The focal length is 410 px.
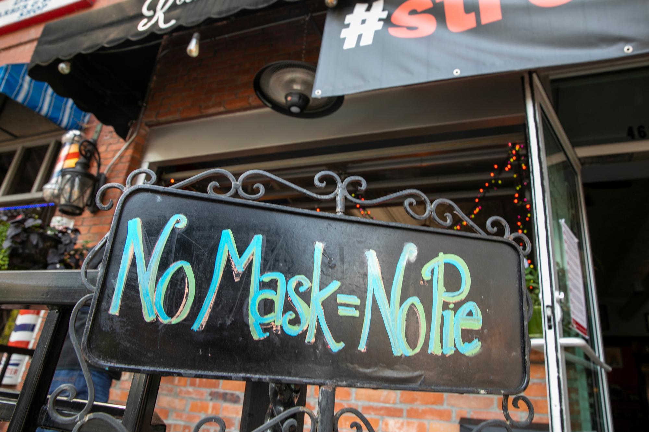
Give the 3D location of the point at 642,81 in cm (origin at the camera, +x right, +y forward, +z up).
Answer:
(206, 269, 87)

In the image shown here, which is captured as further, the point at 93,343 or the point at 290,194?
the point at 290,194

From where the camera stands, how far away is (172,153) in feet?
11.8

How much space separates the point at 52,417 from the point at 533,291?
240 cm

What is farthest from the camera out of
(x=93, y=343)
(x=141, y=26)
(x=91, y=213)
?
(x=91, y=213)

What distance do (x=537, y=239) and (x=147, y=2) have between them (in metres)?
2.77

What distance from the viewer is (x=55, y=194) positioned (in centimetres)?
323

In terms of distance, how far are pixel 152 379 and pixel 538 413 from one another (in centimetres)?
218

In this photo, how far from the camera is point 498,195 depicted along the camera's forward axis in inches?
137

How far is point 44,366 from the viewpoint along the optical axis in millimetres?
882

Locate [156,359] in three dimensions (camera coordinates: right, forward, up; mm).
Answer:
(-303, 749, -260)

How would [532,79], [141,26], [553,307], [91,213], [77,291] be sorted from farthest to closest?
1. [91,213]
2. [141,26]
3. [532,79]
4. [553,307]
5. [77,291]

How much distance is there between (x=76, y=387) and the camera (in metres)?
2.25

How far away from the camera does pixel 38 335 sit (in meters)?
3.34

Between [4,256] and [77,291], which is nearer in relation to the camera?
[77,291]

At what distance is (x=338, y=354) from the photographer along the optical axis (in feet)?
2.72

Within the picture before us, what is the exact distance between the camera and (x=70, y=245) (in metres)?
2.98

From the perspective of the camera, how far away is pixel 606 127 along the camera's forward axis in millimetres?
2811

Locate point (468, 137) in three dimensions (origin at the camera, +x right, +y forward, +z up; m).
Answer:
(1.03, 2.96, 0.56)

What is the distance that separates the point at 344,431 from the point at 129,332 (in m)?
2.34

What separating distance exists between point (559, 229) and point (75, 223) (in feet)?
11.9

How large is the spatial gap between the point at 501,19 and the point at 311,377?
6.40ft

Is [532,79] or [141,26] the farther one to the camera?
[141,26]
